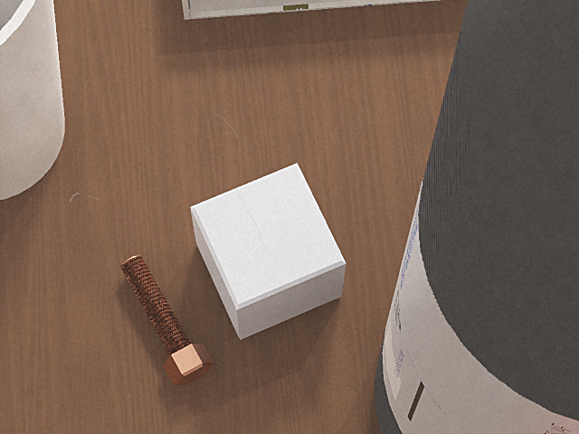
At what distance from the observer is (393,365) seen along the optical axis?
38.6 centimetres

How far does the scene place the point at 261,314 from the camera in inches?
17.42

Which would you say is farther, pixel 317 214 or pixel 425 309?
pixel 317 214

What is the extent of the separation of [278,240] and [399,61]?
0.312ft

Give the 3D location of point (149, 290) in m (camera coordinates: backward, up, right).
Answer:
(-0.455, -0.023, -0.044)

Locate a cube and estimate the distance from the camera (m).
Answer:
(269,250), 0.433 m

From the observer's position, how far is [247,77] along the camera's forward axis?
0.49 meters

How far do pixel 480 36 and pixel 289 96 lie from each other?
26.0 centimetres

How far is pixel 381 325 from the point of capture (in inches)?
18.18

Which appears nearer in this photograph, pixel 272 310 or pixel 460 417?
pixel 460 417

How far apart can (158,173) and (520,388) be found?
214mm

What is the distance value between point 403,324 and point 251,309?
0.09 m

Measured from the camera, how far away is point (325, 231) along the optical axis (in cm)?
43.5

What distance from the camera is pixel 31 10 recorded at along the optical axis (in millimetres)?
375

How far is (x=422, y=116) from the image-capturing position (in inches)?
19.19

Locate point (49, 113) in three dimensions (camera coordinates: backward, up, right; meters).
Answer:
(-0.444, 0.032, -0.074)

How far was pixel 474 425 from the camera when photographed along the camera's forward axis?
0.34 metres

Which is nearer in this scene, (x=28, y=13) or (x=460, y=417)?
(x=460, y=417)
